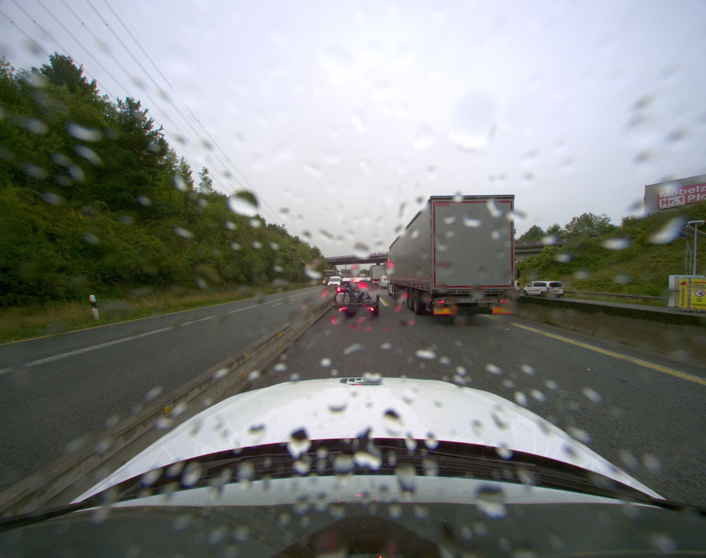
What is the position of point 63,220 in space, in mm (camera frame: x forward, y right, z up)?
(13255, -14751, 2826)

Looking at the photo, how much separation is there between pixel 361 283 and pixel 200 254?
17190mm

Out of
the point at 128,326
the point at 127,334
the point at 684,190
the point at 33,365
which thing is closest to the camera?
the point at 33,365

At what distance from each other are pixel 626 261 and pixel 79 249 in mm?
52342

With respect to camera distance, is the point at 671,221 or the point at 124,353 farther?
the point at 671,221

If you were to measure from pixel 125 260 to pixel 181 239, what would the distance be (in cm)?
735

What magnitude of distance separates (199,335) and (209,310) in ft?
21.5

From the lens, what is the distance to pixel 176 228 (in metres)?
20.1

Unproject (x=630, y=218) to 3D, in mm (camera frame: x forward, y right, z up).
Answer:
(54349, 56151, 12038)

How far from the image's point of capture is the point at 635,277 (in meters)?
29.1

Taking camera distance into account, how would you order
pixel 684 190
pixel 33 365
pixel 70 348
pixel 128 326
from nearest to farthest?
pixel 33 365
pixel 70 348
pixel 128 326
pixel 684 190

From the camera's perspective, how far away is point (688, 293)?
1760cm

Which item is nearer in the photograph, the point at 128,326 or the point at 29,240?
the point at 128,326

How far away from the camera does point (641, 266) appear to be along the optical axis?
3055cm

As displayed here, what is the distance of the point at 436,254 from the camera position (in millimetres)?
7975

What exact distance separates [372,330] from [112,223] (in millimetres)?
16723

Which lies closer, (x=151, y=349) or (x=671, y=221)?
(x=151, y=349)

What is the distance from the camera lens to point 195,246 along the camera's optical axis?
69.3 feet

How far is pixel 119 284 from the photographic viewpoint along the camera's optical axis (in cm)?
1450

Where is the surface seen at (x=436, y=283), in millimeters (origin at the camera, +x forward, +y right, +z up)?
(7914, 2351, -172)

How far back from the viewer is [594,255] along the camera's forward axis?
3782 centimetres

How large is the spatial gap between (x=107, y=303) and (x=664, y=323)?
19.6 metres

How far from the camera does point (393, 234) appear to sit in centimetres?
801
